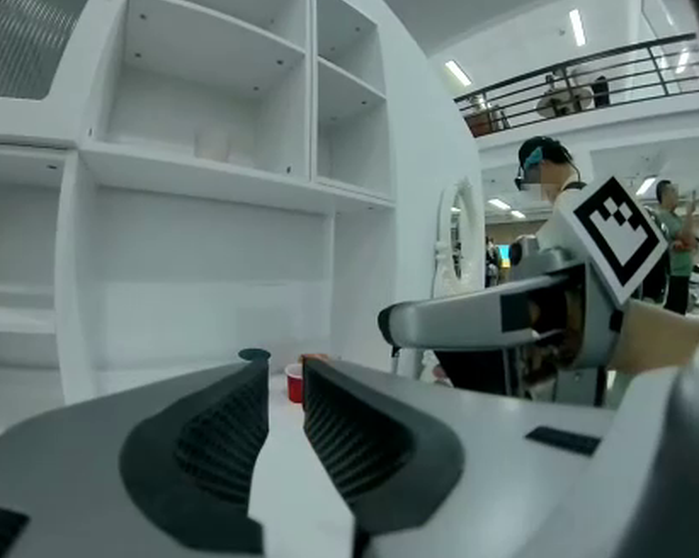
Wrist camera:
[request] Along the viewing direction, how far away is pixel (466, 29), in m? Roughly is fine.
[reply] 3.20 meters
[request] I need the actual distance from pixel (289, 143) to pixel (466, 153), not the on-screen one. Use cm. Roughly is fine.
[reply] 175 centimeters
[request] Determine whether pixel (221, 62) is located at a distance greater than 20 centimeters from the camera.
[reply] yes
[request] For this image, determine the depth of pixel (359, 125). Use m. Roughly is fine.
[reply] 0.71 meters
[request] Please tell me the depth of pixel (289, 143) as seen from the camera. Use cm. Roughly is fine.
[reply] 49 centimeters
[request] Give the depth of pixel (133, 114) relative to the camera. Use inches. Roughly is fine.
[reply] 15 inches
